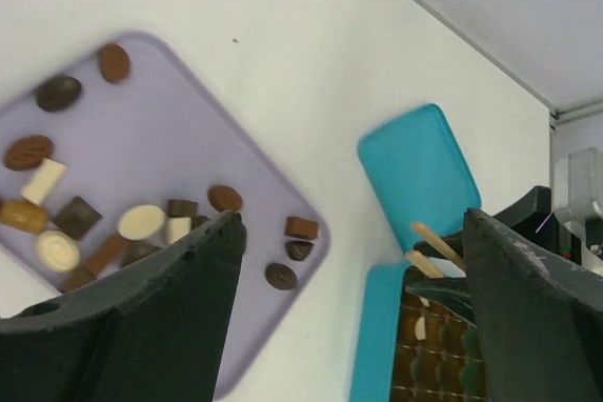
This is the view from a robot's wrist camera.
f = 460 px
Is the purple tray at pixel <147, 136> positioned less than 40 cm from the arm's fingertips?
yes
